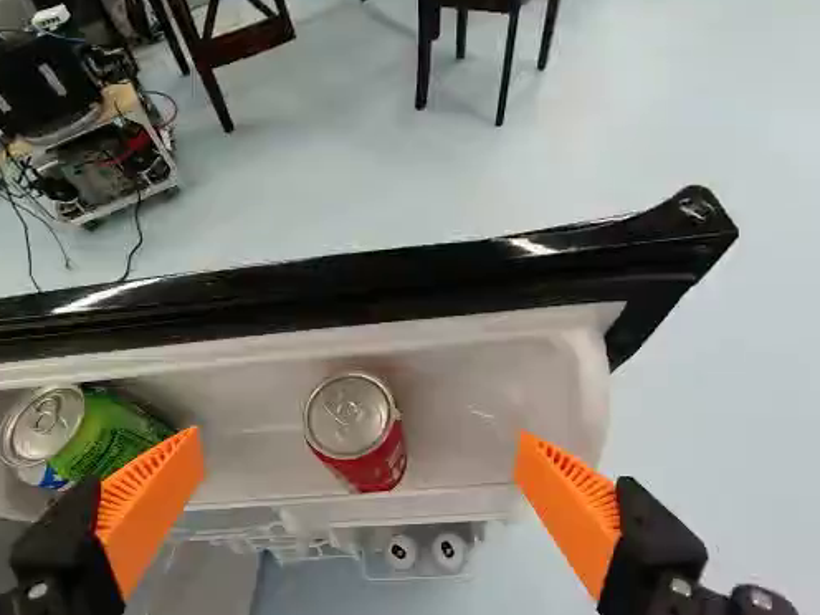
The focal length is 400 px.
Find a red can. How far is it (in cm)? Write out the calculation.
Pixel: (354, 430)
Opposite edges: (306, 440), (401, 426)
Size in the image = √((401 - 306)² + (440 - 426)²) = 96 px
Physical size ≈ 5.4 cm
Depth = focal length · physical size / size in the image = 400 · 5.4 / 96 = 22.5 cm
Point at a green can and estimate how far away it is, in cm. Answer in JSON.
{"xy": [90, 430], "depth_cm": 22.7}
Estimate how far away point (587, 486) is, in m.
0.137
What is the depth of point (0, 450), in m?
0.222
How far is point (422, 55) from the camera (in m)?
1.520
